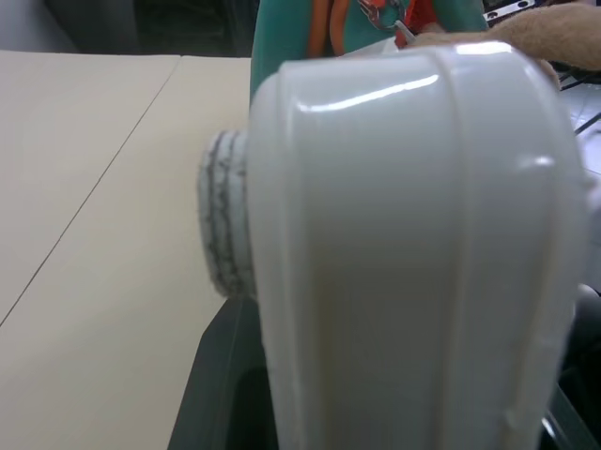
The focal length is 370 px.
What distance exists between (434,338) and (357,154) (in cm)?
2.8

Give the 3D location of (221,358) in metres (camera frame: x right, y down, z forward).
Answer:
(-0.013, 0.022, 0.062)

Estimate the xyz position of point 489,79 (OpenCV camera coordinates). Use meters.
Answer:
(0.026, -0.021, 0.051)

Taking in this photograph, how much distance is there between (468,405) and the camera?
5.4cm

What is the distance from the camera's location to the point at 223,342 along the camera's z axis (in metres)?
0.06

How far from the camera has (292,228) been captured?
0.05 metres

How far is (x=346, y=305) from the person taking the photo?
0.163 feet

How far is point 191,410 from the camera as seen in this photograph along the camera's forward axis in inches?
2.21

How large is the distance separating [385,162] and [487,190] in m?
0.01

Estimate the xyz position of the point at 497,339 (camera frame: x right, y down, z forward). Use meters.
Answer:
(0.027, 0.016, 0.051)

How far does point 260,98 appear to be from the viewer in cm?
5.6

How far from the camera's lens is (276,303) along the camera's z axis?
51 millimetres

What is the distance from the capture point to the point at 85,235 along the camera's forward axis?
361 millimetres

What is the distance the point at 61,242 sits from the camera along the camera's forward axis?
1.165 feet

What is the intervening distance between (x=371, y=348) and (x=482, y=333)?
1.5 centimetres

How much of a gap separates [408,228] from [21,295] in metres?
0.38
